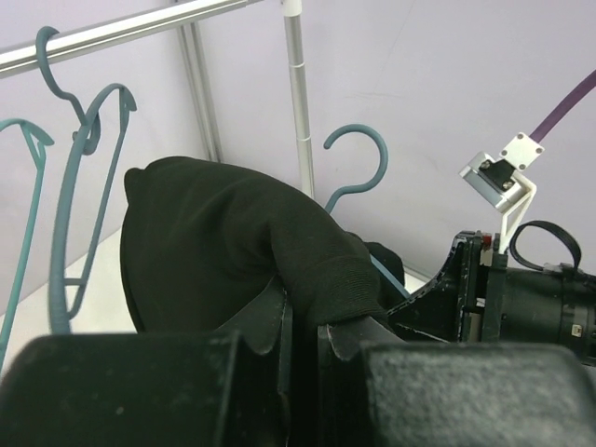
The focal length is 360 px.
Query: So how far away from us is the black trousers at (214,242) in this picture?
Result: Maybe 171 mm.
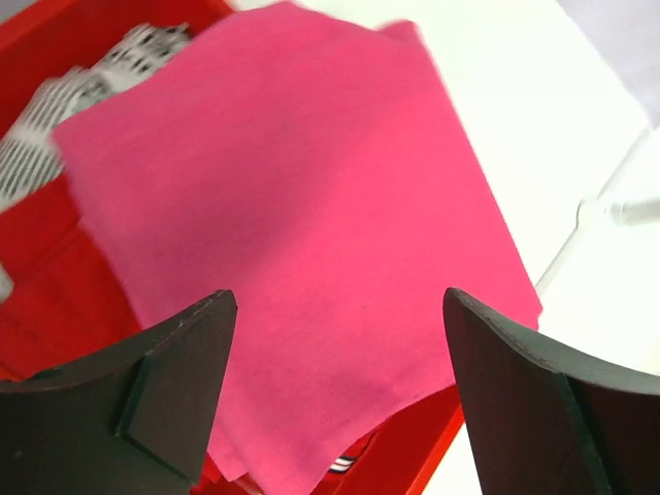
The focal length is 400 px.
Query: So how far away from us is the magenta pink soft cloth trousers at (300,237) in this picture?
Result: Maybe 255 mm.
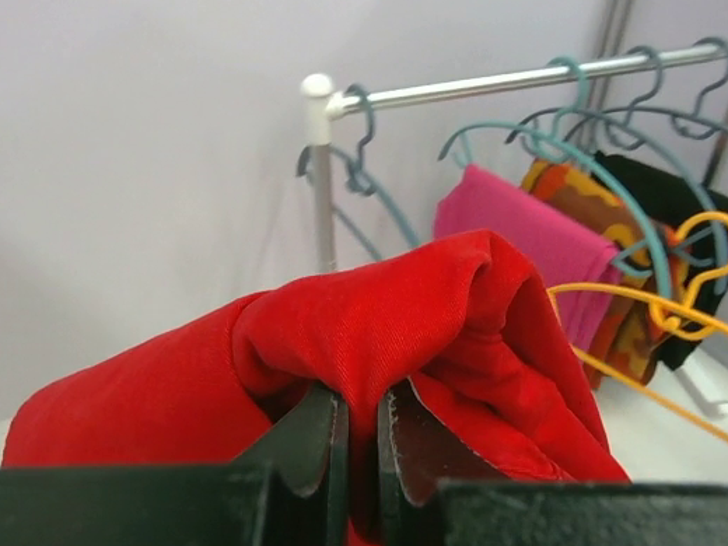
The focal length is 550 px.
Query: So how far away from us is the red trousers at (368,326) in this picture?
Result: Maybe 112 mm.
